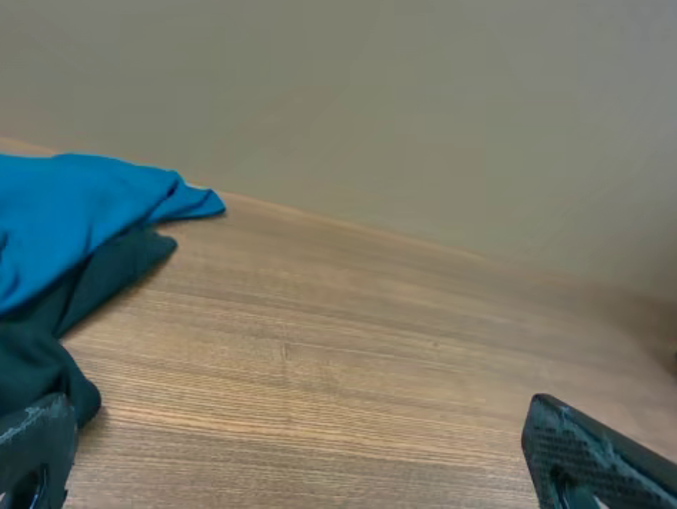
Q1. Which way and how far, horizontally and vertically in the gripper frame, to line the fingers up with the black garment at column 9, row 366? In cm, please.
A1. 15.8 to the left and 9.2 down

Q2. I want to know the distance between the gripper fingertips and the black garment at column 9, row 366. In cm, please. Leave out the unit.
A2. 22.1

